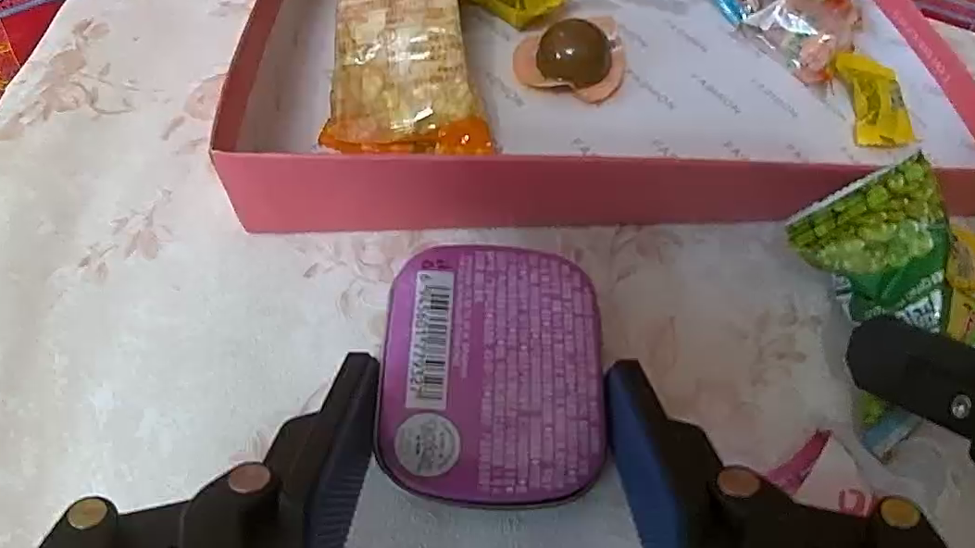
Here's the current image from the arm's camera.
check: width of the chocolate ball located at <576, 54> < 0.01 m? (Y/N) N.
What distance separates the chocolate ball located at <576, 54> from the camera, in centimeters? Its depth is about 17.9 cm.
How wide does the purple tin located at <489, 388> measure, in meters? Somewhere near 0.045 m.
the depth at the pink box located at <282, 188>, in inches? Around 5.2 in.
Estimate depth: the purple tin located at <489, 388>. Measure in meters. About 0.109 m.
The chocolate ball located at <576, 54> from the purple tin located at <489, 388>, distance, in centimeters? 11.6 cm or so.
